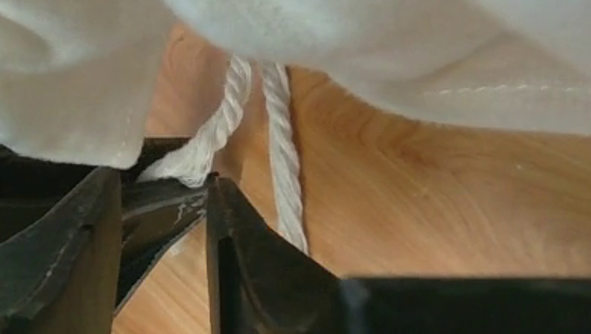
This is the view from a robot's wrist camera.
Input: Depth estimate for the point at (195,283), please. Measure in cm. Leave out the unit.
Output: 26.1
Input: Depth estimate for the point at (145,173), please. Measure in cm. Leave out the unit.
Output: 20.9
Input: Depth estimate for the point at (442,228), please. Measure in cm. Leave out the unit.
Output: 17.8
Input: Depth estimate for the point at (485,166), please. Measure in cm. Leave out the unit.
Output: 16.7
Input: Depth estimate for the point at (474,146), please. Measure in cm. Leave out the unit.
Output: 16.8
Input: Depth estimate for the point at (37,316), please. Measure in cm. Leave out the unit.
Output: 7.5
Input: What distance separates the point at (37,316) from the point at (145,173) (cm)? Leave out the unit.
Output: 13.7
